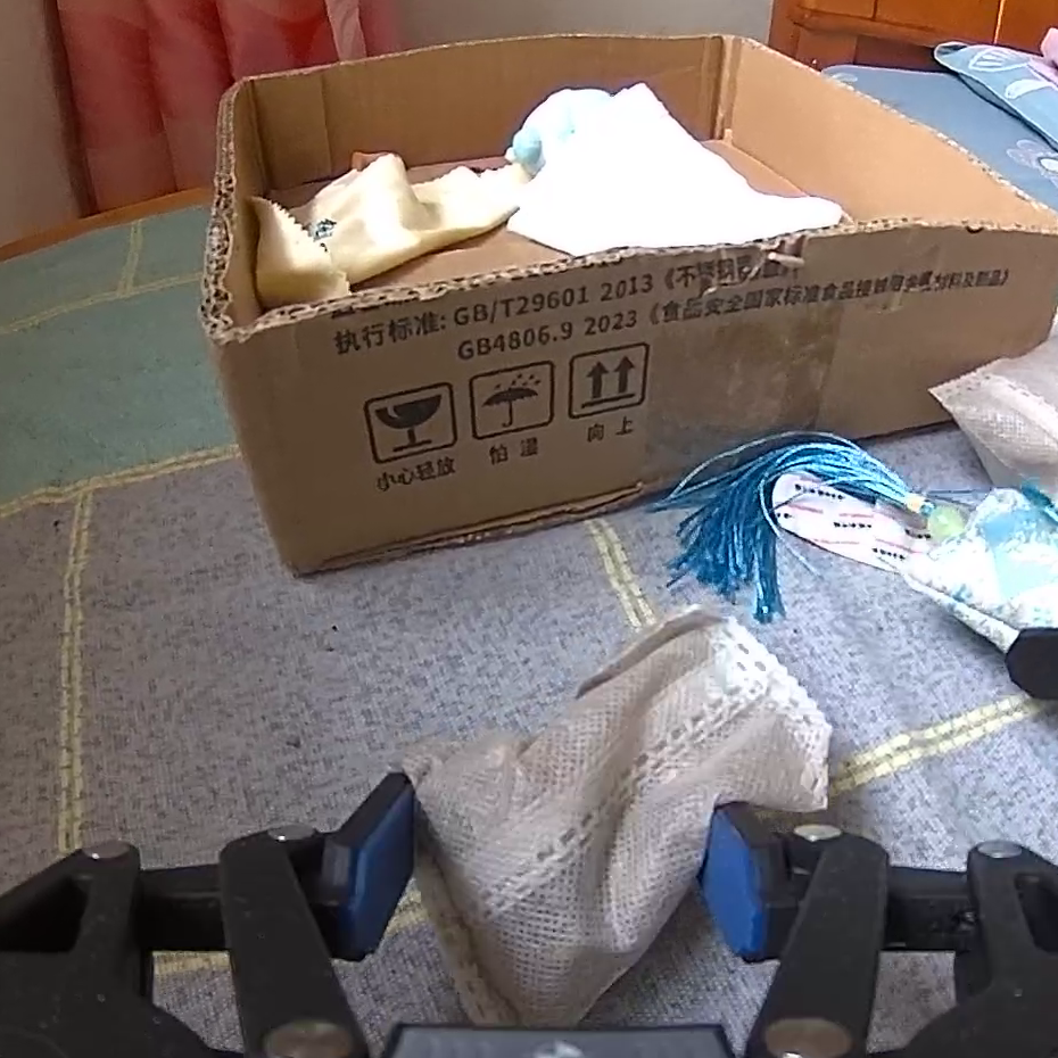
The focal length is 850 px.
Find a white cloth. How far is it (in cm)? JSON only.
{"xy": [563, 843], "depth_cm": 13.8}
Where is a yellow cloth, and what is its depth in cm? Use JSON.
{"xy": [368, 222], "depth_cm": 28.6}
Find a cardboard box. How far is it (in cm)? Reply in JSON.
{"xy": [494, 386], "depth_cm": 18.9}
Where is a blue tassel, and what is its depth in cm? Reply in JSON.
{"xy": [727, 535], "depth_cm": 22.7}
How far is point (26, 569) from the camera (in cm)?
21.6
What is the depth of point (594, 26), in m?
1.048
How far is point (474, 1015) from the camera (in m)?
0.137
